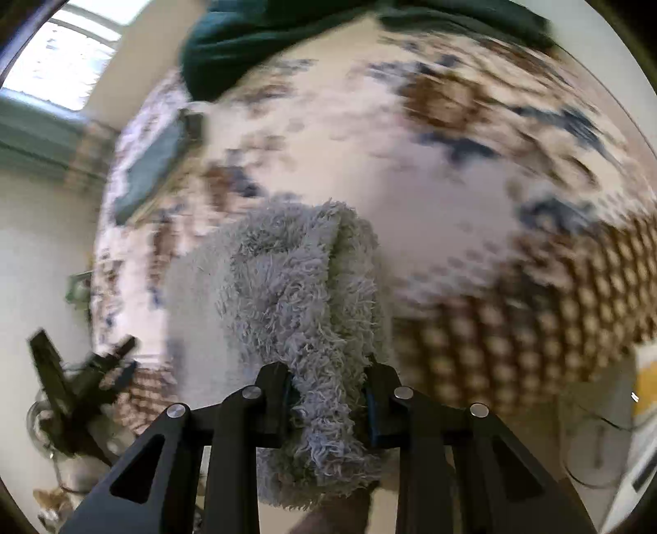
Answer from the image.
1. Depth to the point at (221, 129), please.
354 millimetres
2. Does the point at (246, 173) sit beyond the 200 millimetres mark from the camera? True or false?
True
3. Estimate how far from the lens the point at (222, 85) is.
401 millimetres
